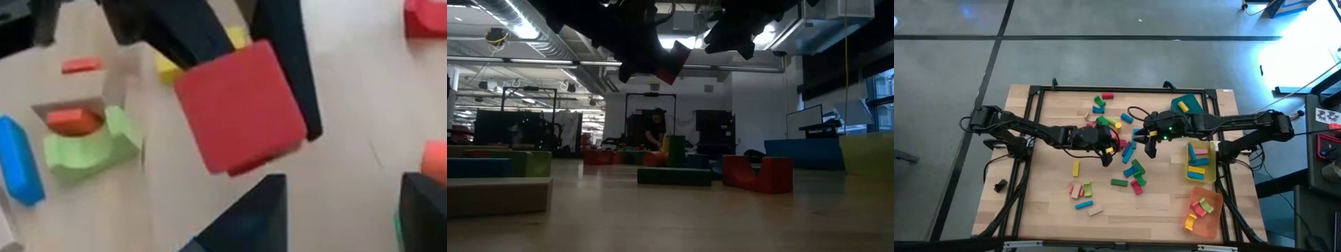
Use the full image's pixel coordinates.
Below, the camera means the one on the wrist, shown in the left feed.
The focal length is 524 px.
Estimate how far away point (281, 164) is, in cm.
36.7
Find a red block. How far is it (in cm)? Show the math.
Position in the image: (244, 109)
Edge pixels: (219, 58), (263, 163)
Size in pixels = sqrt((263 - 219)^2 + (163 - 58)^2) = 114 px
Actual size ≈ 3.2 cm
Depth = focal length * actual size / size in pixels = 524 * 3.2 / 114 = 14.7 cm
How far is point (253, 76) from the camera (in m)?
0.147
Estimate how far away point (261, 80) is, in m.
0.147
